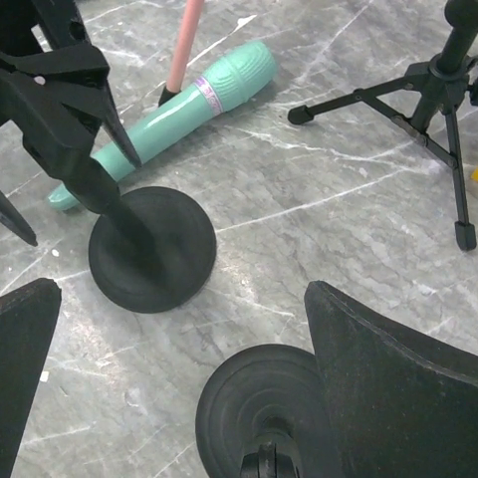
The forward offset of the black stand seen at (437, 79) from the gripper's fingertips along the gripper's axis is 18.0cm.
Along the tool axis, the mint green microphone sits beyond the tool tip by 26.2cm.
Relative to the end effector, the mint green microphone falls on the right.
